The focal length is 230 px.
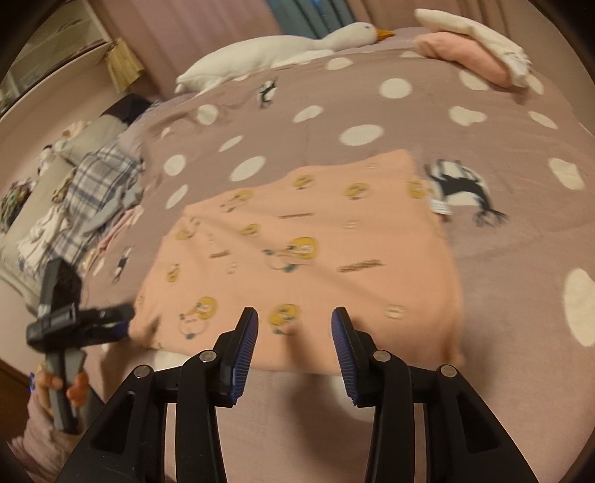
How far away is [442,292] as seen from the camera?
136 millimetres

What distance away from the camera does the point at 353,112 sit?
358 mm

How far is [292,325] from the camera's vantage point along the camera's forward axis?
0.172 meters

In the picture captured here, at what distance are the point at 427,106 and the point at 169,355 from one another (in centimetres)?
51.4

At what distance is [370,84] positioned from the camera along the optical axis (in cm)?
36.9

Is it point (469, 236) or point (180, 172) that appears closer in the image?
point (469, 236)

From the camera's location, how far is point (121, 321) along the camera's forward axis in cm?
17.8

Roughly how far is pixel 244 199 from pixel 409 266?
22.5 cm

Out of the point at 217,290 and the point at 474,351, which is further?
the point at 217,290

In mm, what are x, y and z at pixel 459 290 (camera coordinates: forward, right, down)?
(133, 117, 25)

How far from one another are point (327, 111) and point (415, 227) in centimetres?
34.9

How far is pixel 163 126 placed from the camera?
0.576 metres

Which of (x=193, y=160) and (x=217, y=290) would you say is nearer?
(x=217, y=290)

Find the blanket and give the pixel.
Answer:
(502, 260)

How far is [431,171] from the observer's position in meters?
0.205

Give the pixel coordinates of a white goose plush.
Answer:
(283, 48)

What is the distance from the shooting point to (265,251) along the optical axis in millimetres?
229

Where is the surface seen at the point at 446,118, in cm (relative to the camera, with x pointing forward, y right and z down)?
(24.8, 22.8, -20.9)

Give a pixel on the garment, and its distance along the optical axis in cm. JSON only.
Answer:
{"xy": [305, 253], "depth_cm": 20.8}

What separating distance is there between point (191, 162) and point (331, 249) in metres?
0.530
